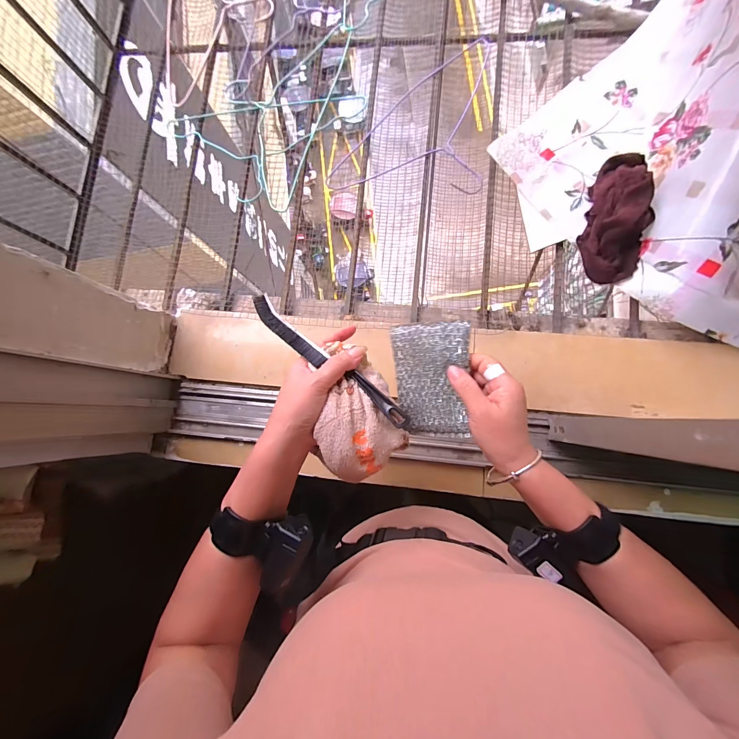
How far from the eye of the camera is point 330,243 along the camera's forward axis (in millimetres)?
565

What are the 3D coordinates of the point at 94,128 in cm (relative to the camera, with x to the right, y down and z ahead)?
(-52.0, -45.5, 62.5)

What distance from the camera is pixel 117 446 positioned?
461mm

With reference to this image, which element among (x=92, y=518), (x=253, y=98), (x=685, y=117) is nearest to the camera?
(x=685, y=117)

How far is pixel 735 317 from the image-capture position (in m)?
0.438

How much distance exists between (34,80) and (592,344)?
3.221 ft

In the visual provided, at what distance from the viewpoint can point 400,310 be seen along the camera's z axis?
54.7cm

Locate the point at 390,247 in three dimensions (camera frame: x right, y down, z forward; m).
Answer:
(0.036, -0.208, 0.565)

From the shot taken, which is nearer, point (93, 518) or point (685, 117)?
point (685, 117)

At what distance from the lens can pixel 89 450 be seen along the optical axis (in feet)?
1.396

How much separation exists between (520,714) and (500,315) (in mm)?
466

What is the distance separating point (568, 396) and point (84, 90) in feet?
3.237

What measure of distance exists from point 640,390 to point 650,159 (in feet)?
1.139

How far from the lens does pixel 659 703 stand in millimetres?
166

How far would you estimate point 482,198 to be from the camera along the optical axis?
55.8cm

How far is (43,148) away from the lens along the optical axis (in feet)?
1.806

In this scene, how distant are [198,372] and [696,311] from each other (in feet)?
2.378

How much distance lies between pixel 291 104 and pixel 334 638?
776 mm

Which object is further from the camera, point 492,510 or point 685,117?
point 492,510

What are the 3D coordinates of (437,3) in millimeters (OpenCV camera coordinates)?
(124, -666, 604)

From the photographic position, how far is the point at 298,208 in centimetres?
57.8

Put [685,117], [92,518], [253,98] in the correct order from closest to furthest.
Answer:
1. [685,117]
2. [92,518]
3. [253,98]

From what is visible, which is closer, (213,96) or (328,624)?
(328,624)
